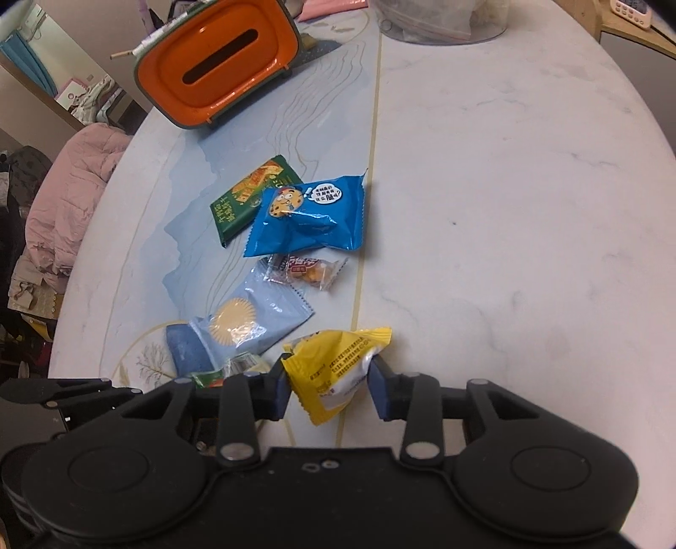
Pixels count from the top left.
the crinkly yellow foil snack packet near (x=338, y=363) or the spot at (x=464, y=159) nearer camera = the crinkly yellow foil snack packet near (x=338, y=363)
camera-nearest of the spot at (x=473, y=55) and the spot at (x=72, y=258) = the spot at (x=473, y=55)
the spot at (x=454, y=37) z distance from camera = 25.7 centimeters
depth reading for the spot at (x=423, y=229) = 20.9 centimeters
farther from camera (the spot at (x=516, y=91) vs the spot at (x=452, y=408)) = the spot at (x=516, y=91)
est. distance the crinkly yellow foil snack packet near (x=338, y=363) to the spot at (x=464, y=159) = 18.4 centimeters
